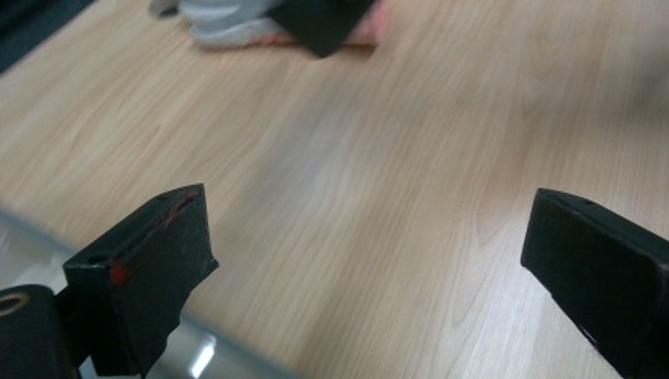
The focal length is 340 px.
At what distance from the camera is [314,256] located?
24.1 cm

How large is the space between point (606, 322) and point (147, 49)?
413mm

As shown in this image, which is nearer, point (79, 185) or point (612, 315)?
point (612, 315)

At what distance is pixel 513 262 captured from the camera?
0.232 m

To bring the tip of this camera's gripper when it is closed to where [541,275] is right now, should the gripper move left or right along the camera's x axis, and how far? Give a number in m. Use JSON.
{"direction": "right", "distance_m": 0.044}

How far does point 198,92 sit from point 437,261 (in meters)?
0.258

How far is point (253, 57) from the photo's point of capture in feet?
1.105

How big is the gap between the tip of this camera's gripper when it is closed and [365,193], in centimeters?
15.0

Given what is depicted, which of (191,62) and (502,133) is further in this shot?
(191,62)

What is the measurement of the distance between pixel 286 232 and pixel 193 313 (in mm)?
81

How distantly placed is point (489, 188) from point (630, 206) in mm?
98

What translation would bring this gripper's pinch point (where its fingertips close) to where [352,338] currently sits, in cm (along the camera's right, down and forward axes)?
(0.2, 8.6, 10.2)

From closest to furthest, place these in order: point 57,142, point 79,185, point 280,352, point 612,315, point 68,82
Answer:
point 612,315 → point 280,352 → point 79,185 → point 57,142 → point 68,82

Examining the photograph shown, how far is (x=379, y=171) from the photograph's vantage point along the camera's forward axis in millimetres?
270

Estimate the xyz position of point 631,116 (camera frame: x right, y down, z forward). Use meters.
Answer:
(0.246, -0.061, 0.282)

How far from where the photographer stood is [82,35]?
0.367m

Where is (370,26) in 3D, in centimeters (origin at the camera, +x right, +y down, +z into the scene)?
(3.2, -14.8, 30.9)

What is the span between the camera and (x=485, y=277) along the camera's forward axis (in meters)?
0.229

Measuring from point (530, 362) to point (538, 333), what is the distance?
0.059 feet

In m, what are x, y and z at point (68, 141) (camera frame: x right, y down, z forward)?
(-0.236, -0.043, 0.301)

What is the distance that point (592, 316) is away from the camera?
73mm

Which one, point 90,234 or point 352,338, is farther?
point 90,234

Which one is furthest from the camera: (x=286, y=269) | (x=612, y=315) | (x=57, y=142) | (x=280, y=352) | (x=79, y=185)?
(x=57, y=142)

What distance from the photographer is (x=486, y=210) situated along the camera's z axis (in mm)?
250

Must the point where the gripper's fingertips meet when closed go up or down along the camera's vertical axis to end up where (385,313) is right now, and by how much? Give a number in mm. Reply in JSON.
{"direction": "down", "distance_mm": 72}

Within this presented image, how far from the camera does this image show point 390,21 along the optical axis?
350mm

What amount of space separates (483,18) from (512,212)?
21.5 centimetres
